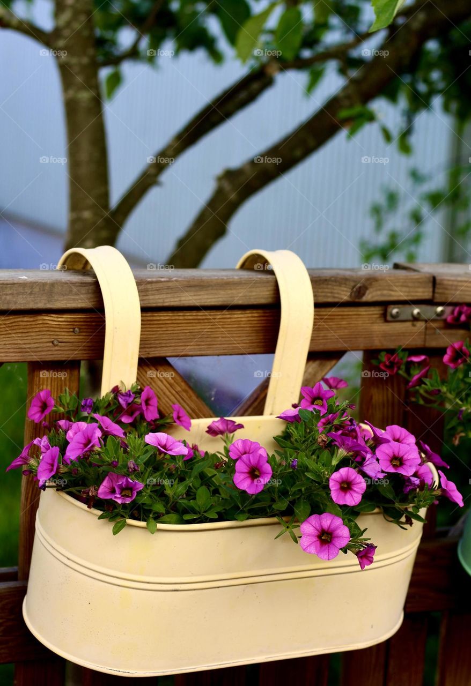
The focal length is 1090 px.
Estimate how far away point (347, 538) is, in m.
0.94
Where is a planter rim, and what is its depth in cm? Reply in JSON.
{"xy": [189, 527], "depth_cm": 95.7}
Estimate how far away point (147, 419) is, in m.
1.04
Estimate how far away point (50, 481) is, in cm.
97.9
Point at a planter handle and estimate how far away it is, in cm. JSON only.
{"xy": [287, 325], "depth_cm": 108.6}
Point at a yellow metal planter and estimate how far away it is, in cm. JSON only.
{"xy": [205, 591], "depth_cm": 98.0}
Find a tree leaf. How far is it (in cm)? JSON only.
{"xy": [289, 33], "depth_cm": 150.9}
